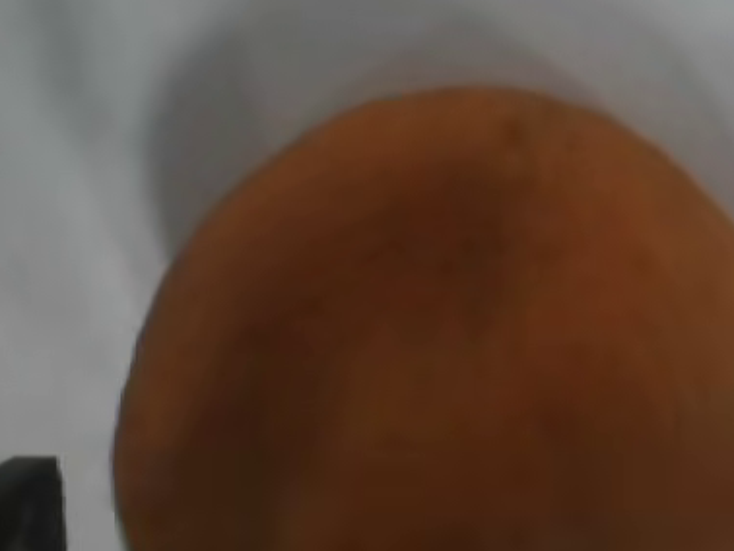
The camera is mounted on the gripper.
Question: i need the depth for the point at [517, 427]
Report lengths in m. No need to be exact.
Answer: 0.11 meters or so.

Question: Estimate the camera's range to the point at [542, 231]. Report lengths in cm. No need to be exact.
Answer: Around 12 centimeters.

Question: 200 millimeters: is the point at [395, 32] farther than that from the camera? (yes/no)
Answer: No.

